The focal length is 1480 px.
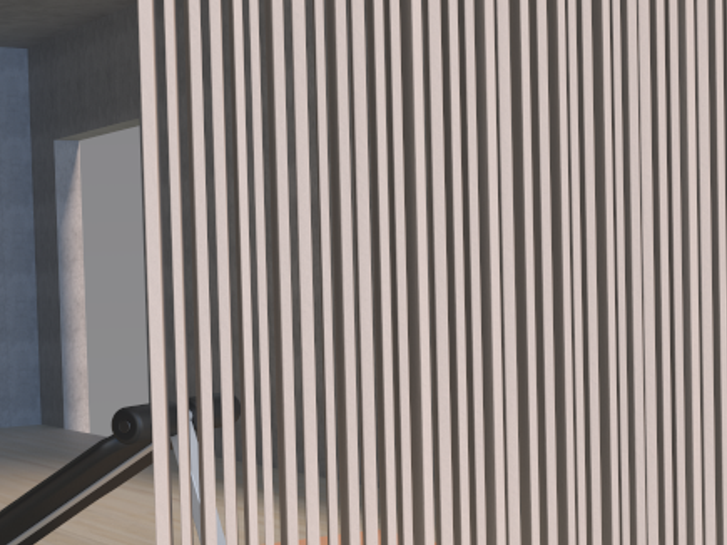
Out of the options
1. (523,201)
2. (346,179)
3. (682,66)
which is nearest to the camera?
(346,179)

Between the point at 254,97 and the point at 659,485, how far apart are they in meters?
0.87

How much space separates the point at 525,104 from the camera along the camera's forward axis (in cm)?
205

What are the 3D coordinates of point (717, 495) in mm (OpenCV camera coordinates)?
(538, 340, 2272)

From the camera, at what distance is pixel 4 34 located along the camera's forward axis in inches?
402

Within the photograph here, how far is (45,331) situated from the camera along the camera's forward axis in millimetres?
10712

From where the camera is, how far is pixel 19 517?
3.38 meters

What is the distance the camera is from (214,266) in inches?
334

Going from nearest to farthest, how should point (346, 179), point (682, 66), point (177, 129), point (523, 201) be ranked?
point (177, 129) < point (346, 179) < point (523, 201) < point (682, 66)

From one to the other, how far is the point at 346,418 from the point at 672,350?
0.58 meters

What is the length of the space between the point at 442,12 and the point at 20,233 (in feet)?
30.0

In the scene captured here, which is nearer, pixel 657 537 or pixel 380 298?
pixel 380 298

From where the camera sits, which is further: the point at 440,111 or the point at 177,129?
the point at 440,111

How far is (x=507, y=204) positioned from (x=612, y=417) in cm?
35

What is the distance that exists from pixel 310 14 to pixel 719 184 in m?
5.49

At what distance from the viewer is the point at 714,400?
7.48 feet

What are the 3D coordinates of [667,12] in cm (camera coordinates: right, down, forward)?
(44, -38, 221)

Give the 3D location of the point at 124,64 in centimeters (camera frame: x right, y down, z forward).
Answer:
(-152, -132, 944)

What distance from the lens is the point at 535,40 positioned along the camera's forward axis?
2.08m

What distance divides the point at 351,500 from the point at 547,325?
0.39 meters

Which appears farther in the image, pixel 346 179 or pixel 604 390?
pixel 604 390

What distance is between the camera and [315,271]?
7570 mm

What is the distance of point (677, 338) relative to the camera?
7.23 ft
